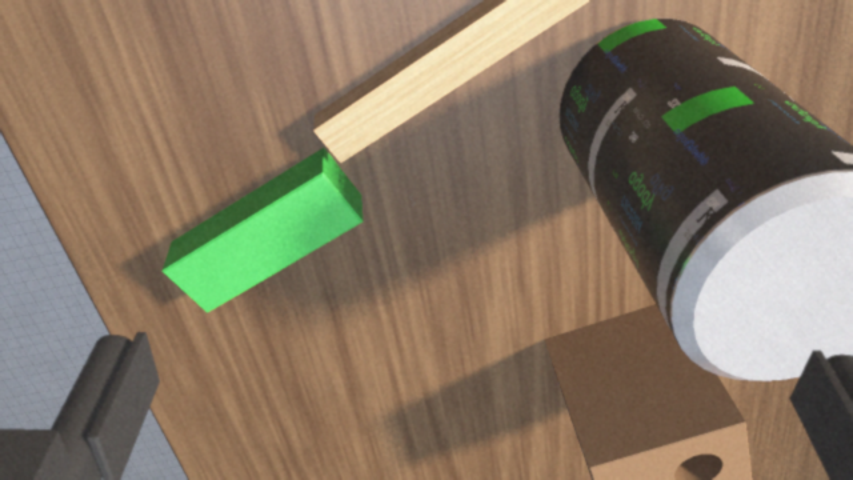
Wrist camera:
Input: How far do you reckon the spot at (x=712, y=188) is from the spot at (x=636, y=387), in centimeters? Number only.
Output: 15.1
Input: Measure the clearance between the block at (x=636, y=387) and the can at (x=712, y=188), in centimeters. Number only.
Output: 7.3
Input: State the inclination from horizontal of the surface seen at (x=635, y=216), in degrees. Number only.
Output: 90
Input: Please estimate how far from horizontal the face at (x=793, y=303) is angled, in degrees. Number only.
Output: 0
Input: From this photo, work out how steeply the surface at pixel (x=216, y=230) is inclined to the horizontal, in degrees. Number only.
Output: 89
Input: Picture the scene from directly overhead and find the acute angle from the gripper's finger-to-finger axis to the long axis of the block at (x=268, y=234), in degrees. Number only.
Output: 33
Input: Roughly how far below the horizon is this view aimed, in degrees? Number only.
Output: 55
